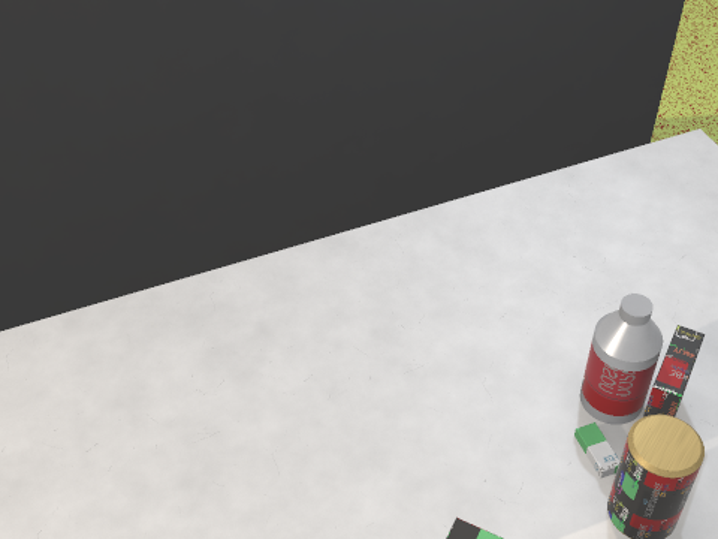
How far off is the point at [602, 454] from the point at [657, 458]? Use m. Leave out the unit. 0.133
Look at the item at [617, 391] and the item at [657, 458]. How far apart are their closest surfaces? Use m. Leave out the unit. 0.071
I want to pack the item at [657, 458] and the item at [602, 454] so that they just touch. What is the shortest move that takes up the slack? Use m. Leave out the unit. 0.015
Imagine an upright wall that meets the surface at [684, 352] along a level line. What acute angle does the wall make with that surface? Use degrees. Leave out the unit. 90
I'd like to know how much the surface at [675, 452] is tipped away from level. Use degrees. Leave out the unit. 0
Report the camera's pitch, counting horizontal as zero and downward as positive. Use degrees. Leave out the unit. 46
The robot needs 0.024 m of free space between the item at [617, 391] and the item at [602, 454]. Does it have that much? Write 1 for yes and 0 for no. 0
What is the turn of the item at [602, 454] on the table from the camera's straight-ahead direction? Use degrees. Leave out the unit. 19
